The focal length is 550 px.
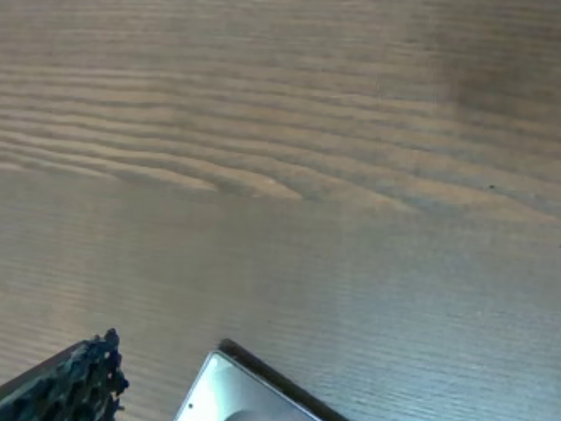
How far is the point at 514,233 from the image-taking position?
301 mm

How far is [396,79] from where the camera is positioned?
0.337m

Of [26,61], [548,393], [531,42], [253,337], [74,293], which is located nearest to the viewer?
[548,393]

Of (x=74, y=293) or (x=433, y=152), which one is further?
(x=74, y=293)

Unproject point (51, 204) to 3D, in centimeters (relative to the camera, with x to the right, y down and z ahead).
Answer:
(-16.0, -0.5, 42.6)

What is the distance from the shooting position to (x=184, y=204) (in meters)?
0.385

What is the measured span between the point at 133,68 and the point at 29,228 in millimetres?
137

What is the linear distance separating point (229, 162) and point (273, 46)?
84 mm

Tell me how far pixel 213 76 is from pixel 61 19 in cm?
14.1

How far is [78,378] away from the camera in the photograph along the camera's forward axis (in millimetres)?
90

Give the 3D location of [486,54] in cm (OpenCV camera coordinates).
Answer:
(12.6, -9.6, 31.7)

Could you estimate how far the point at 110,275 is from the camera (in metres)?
0.401

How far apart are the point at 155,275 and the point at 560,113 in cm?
27.9

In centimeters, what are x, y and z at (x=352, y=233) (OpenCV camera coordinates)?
(4.6, 1.4, 33.8)

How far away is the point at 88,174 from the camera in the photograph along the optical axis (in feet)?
1.367

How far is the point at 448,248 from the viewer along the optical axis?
315 mm

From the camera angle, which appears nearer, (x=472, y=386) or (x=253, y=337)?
(x=472, y=386)

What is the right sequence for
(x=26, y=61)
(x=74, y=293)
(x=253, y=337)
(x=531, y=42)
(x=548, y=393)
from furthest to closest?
1. (x=26, y=61)
2. (x=74, y=293)
3. (x=253, y=337)
4. (x=531, y=42)
5. (x=548, y=393)

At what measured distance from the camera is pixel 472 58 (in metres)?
0.320

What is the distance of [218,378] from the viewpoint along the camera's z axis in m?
0.352

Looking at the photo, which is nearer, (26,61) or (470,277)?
(470,277)

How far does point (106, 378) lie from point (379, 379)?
25.1cm

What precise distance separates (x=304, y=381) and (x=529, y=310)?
0.142 meters
